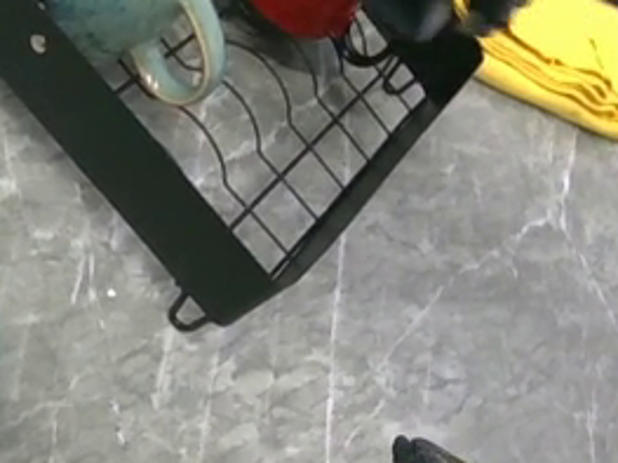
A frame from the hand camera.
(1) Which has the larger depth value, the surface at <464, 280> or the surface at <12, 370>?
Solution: surface at <464, 280>
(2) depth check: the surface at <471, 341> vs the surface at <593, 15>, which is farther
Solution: surface at <593, 15>
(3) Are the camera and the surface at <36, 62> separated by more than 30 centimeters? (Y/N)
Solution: Y.
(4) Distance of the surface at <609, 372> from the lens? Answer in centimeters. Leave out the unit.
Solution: 69.5
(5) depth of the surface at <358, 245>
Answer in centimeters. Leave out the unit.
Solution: 57.4
